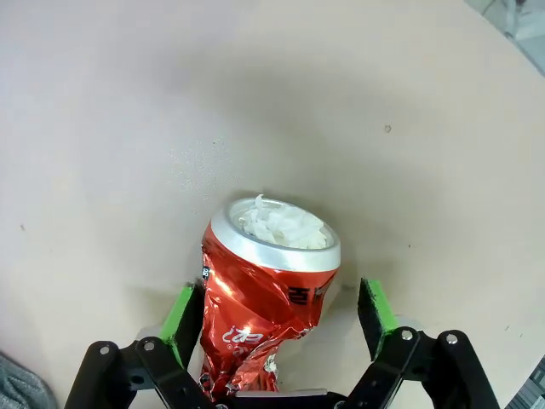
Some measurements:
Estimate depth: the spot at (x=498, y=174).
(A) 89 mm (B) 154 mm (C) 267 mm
B

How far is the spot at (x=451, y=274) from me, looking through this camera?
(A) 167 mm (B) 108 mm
A

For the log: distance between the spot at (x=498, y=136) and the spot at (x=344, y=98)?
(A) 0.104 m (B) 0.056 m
A

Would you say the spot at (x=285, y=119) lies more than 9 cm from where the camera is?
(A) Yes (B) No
A

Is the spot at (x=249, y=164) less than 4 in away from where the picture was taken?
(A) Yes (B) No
B

